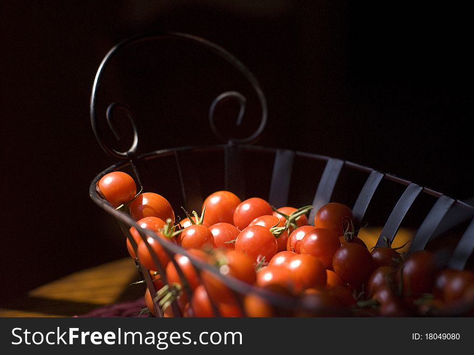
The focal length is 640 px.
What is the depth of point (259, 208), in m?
0.422
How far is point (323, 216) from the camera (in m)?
0.408
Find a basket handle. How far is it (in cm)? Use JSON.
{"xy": [213, 105], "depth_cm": 48.3}
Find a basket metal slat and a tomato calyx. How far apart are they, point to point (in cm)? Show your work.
Basket metal slat: at (326, 186), depth ≈ 44.3 cm
Tomato calyx: at (293, 215), depth ≈ 40.9 cm
Difference in the image plane ≈ 3.1 cm
Depth difference = 44.3 - 40.9 = 3.4 cm
Distance = sqrt(difference in the image plane^2 + depth difference^2) = sqrt(3.1^2 + 3.4^2) = 4.6 cm
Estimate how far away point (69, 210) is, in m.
0.649
